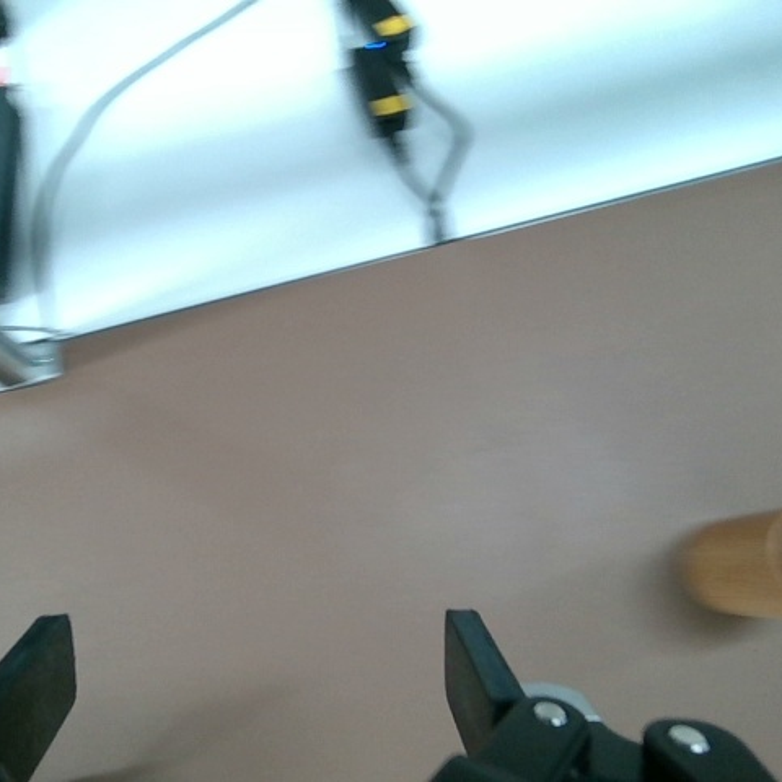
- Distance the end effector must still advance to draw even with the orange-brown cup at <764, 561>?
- The orange-brown cup at <764, 561> is 26.9 centimetres ahead.
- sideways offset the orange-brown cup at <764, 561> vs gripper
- Just about 34.3 centimetres to the right.
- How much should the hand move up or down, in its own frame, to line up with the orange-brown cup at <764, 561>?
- Move 9.2 centimetres down.
